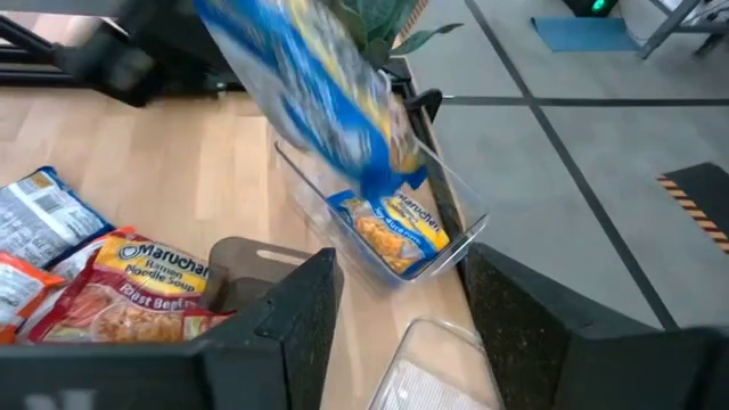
Tell me how far the end effector's fingertips are from the orange packet seen at (26,283).
=> 0.416 m
